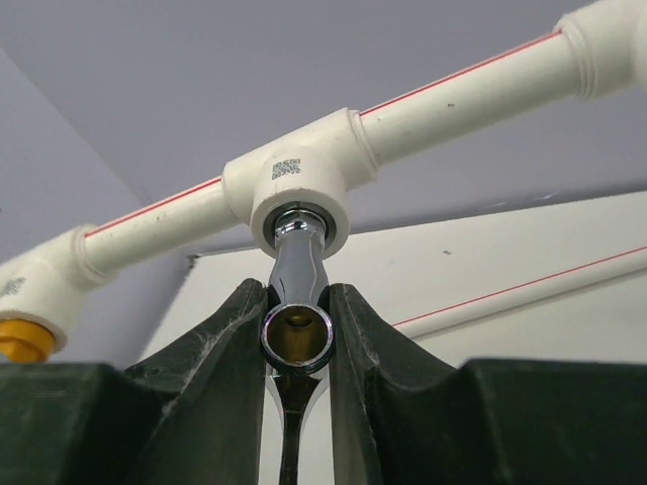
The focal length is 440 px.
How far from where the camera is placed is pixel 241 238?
0.865m

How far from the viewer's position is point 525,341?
49.7 centimetres

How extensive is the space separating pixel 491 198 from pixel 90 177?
0.694 m

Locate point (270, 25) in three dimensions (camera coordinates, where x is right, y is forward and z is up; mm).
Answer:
(-68, 551, 277)

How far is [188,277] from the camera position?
889mm

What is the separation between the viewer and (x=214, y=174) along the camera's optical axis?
2.504ft

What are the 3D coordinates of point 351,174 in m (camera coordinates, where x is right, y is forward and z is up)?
(0.011, 0.176, 0.027)

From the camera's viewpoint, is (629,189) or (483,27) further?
(629,189)

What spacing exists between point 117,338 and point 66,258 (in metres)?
0.668

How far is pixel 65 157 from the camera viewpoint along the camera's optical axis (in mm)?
747

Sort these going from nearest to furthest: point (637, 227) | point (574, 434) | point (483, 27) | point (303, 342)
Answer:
point (574, 434) → point (303, 342) → point (483, 27) → point (637, 227)

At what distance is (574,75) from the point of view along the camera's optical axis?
0.519 feet

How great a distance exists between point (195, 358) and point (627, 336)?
1.663 ft

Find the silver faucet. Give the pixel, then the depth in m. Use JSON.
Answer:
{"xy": [296, 304], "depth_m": 0.124}

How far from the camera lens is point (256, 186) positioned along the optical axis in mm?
176

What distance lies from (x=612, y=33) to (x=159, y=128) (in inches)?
27.19

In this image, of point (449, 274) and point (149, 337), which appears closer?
point (449, 274)

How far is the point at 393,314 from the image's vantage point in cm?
60.1
